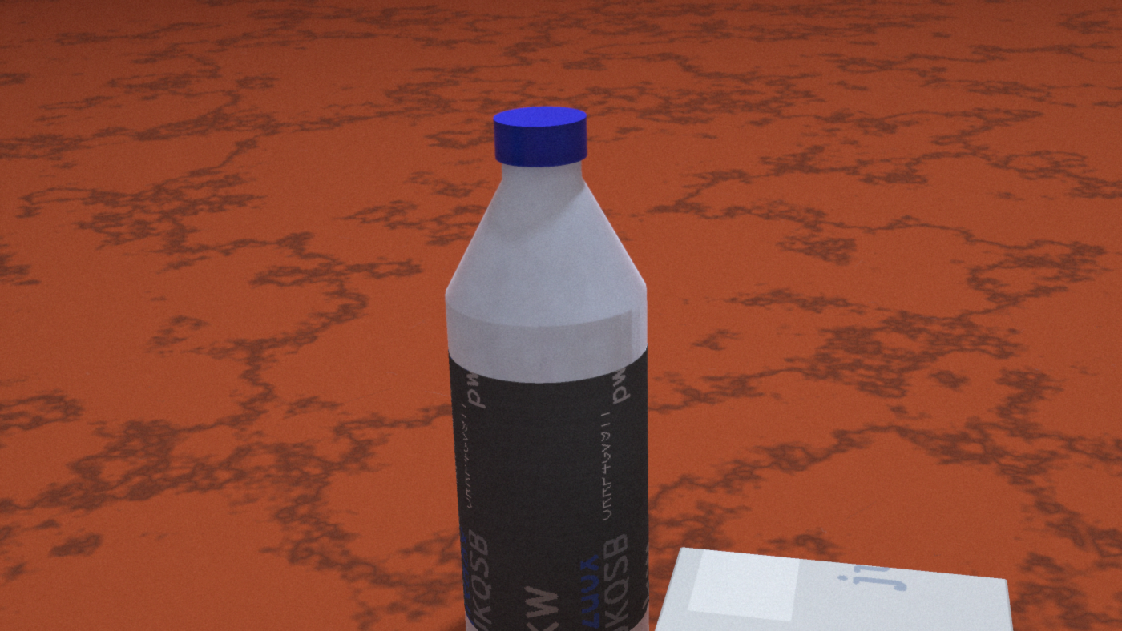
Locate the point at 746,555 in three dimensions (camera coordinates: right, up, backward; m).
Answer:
(0.059, -0.076, -0.422)

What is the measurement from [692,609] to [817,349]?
0.38 metres

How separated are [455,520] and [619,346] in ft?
0.59

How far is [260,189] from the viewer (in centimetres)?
111.0

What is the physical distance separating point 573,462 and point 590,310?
2.05 inches

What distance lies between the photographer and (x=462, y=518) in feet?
1.53

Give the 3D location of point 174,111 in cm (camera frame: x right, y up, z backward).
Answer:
(-41.1, 21.7, -142.0)

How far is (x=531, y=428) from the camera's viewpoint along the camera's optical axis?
16.97 inches

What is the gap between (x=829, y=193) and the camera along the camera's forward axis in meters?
1.05

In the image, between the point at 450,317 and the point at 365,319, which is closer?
the point at 450,317

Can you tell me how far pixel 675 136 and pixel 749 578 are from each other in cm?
87.4

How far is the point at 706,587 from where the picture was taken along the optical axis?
1.330ft

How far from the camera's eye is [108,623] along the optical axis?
0.51 m

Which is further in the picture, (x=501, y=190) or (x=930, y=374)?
(x=930, y=374)

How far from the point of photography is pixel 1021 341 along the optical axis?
0.75 m

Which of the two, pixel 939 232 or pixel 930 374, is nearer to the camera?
pixel 930 374

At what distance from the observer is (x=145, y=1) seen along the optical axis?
2.32 meters

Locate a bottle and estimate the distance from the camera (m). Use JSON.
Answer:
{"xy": [549, 396], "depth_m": 0.427}
